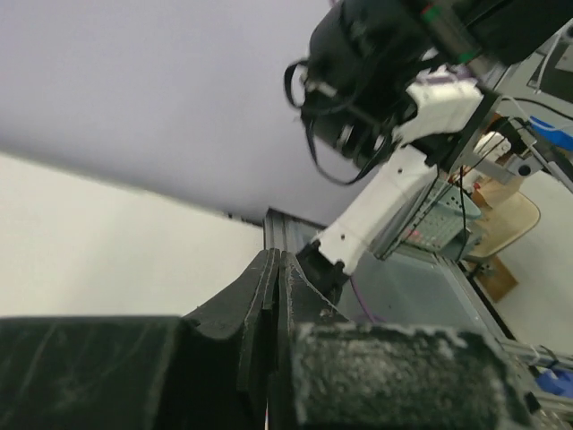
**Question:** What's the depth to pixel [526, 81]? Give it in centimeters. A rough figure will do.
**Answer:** Close to 66 cm.

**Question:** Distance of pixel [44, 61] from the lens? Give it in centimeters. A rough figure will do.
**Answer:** Around 59 cm.

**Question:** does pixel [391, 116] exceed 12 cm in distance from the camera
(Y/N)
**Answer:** Y

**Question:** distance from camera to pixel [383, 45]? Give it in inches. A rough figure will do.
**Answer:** Pixel [383, 45] sits about 7 in away.

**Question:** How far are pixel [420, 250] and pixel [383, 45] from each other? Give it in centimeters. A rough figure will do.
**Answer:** My estimate is 89 cm.

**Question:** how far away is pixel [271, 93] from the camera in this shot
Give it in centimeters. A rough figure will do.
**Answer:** Its depth is about 65 cm.

